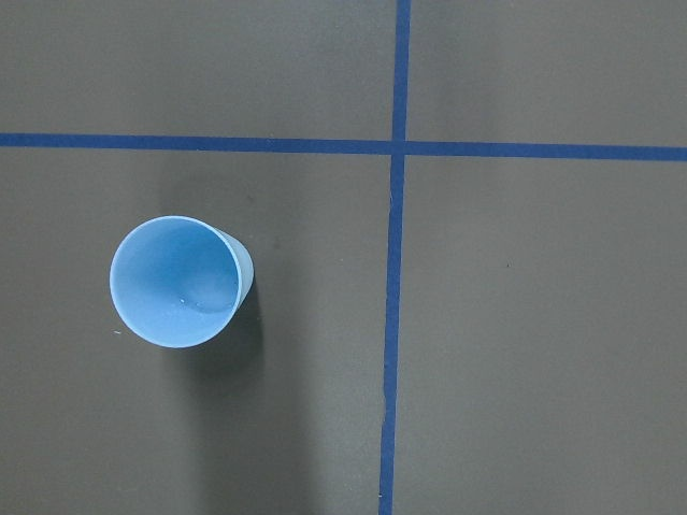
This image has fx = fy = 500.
The range from the camera to the surface at (16,111) is 37.0 centimeters.
The range from the camera to the surface at (329,146) is 36.4 centimeters.
As the crow flies, the surface at (329,146) to the surface at (415,188) is 7.0 centimeters.
In this image, the depth of the surface at (240,239) is roughly 37.1 centimeters.
The photo places the surface at (415,188) at a depth of 36.4 centimeters.
The distance separating the surface at (562,389) and the surface at (16,111) is roughly 45.8 centimeters.
The actual distance between the surface at (240,239) and the surface at (309,255) is close to 5.3 centimeters.
The distance between the lens and the surface at (510,108) is 35.9 centimeters.
